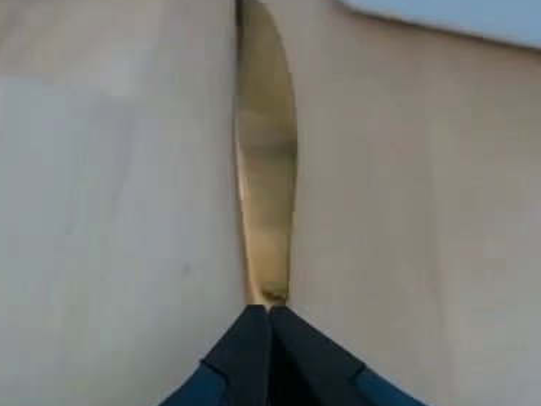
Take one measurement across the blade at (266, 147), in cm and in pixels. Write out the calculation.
Physical span ≈ 1.8 cm
Endpoints: (237, 147), (296, 147)
Apparent span = 296 − 237 = 59 px
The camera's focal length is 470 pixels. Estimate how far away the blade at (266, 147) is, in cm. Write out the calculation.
Distance from the camera = focal length × physical span ÷ apparent span = 470 × 1.8 ÷ 59 = 14.3 cm
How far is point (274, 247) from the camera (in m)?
0.127
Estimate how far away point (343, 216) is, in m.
0.139
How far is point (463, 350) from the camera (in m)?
0.125
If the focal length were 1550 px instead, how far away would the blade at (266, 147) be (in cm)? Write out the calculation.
Distance from the camera = focal length × physical span ÷ apparent span = 1550 × 1.8 ÷ 59 = 47.3 cm
